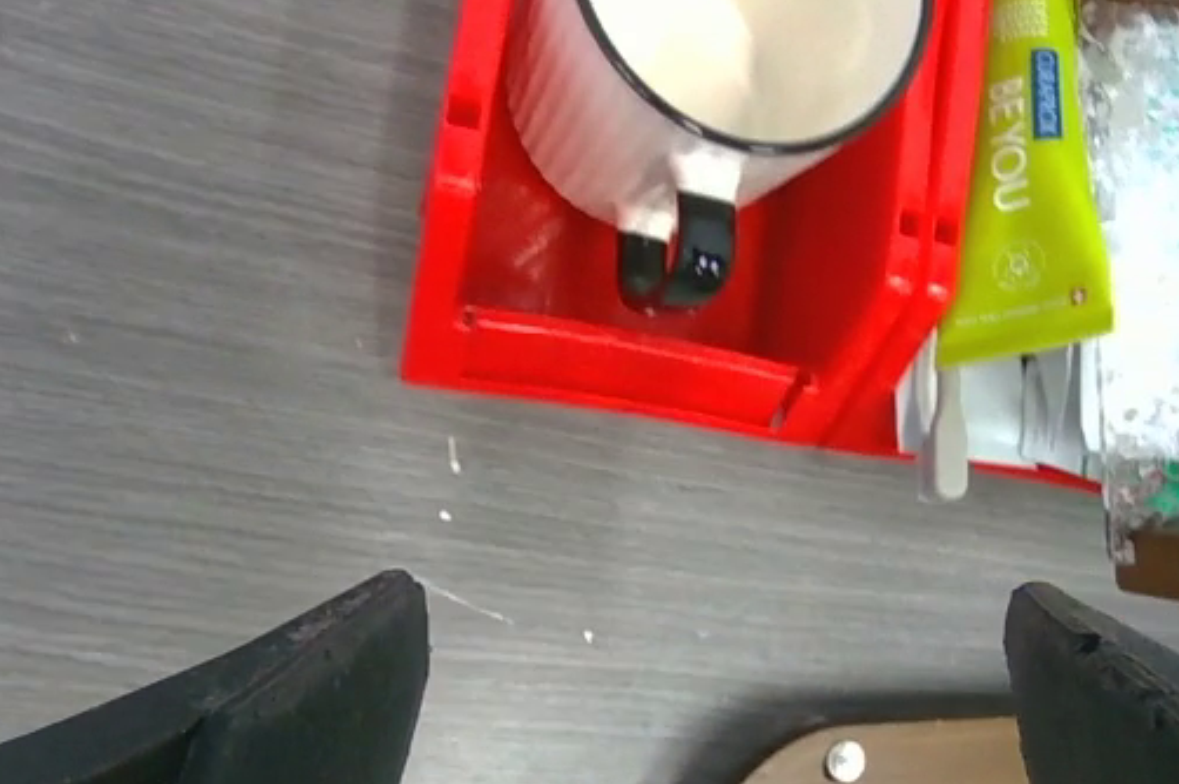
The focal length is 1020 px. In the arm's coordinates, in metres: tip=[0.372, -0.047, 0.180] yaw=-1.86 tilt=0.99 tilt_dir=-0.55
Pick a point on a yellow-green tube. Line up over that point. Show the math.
Yellow-green tube: pixel (1032, 306)
Spot straight below the gripper: (522, 568)
Error right in the picture ≈ 0.110 m
Error up in the picture ≈ 0.066 m
Picture right, in the arm's axes = (cos(yaw), sin(yaw)) = (cos(-1.86), sin(-1.86)) = (-0.285, -0.958)
Picture up, in the arm's axes = (-sin(yaw), cos(yaw)) = (0.958, -0.285)
Move = error right × picture right + error up × picture up = 0.110 × (-0.285, -0.958) + 0.066 × (0.958, -0.285) = (0.032, -0.124) m
Goal = tip + move = (0.372, -0.047) + (0.032, -0.124) = (0.404, -0.171) m
Length of the move = √(0.032² + (-0.124)²) = 0.128 m
Lined up before moving (within 0.02 m)? 0.128 ≥ 0.02, so no
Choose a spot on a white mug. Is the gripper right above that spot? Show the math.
White mug: pixel (726, 17)
Spot straight below the gripper: (522, 568)
Error right in the picture ≈ 0.032 m
Error up in the picture ≈ 0.132 m
Picture right, in the arm's axes = (cos(yaw), sin(yaw)) = (cos(-1.86), sin(-1.86)) = (-0.285, -0.958)
Picture up, in the arm's axes = (-sin(yaw), cos(yaw)) = (0.958, -0.285)
Move = error right × picture right + error up × picture up = 0.032 × (-0.285, -0.958) + 0.132 × (0.958, -0.285) = (0.117, -0.068) m
Goal = tip + move = (0.372, -0.047) + (0.117, -0.068) = (0.489, -0.115) m
Length of the move = √(0.117² + (-0.068)²) = 0.135 m
Lined up (within 0.02 m)? 0.135 ≥ 0.02, so no
